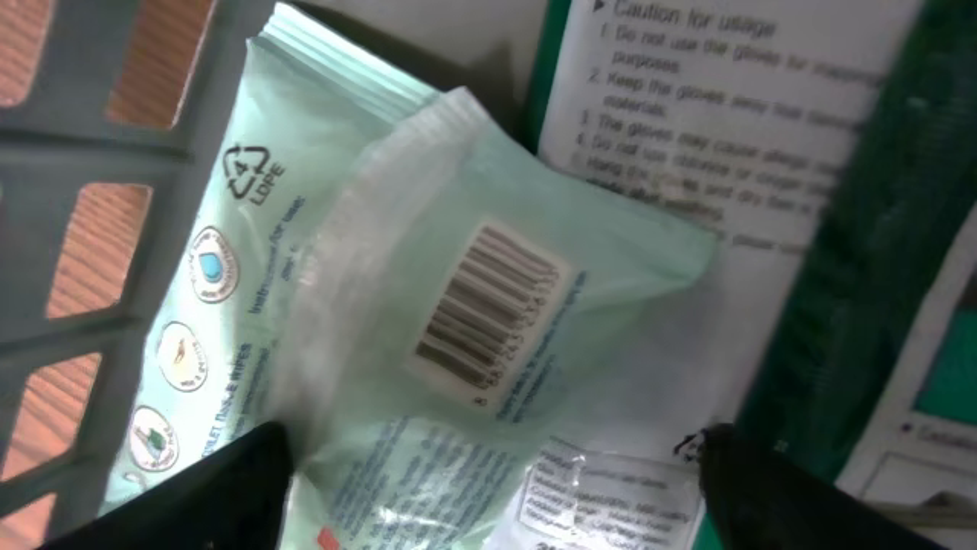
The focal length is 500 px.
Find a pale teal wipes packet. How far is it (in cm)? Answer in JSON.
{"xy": [486, 269], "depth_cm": 8.3}
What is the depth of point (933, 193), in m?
0.08
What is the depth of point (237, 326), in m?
0.09
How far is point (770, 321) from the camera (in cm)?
8.5
